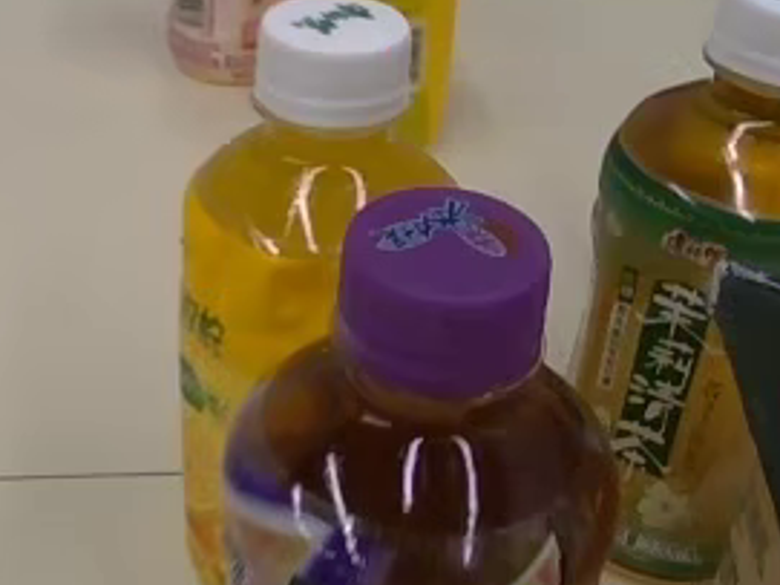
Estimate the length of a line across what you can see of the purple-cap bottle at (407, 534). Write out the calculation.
Actual size: about 5.8 cm
Edge pixels: (225, 534), (611, 534)
Apparent size = 611 - 225 = 386 px
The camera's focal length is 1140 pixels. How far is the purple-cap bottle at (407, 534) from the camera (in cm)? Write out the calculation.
Distance = focal length * actual size / apparent size = 1140 * 5.8 / 386 = 17.1 cm
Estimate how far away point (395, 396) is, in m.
0.16
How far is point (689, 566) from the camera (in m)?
0.28
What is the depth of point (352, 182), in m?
0.22
